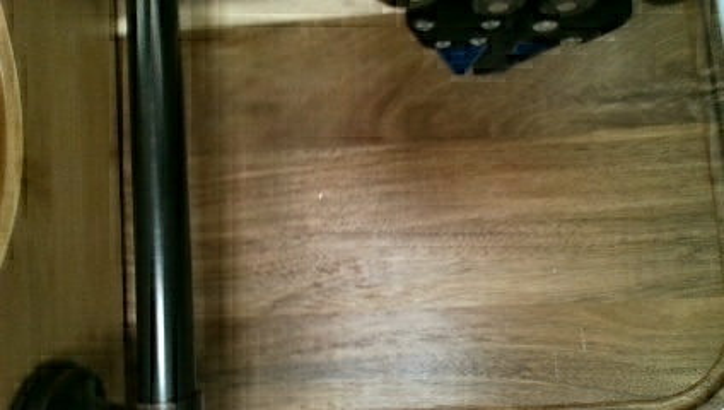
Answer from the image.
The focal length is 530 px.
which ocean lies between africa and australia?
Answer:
the indian ocean lies between them.
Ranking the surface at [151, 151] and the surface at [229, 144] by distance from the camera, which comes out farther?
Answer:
surface at [229, 144]
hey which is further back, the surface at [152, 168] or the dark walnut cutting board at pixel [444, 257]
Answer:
dark walnut cutting board at pixel [444, 257]
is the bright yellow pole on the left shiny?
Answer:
the pole on the left is shiny, but it's black, not yellow.
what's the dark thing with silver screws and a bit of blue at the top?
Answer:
part of the robot's gripper
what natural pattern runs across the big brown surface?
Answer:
woodgrain
